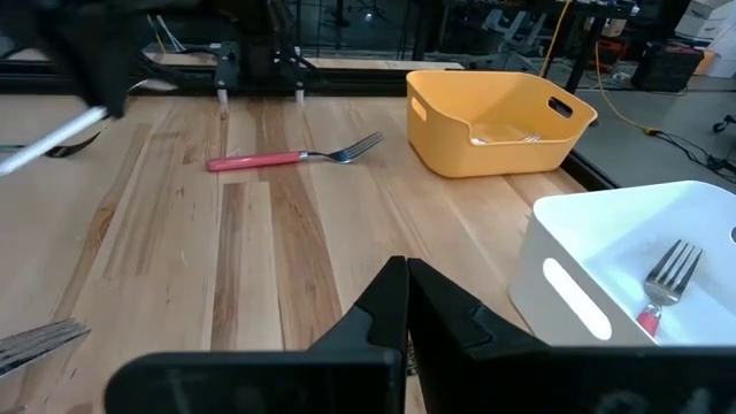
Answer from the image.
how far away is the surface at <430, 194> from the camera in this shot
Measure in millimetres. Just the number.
398
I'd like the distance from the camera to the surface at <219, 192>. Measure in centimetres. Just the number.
36.1
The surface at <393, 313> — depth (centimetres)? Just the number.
7.1
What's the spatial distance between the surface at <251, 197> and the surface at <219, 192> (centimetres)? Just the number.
3.2
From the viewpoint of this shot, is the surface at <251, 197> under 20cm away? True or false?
False.
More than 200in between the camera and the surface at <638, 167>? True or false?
False.
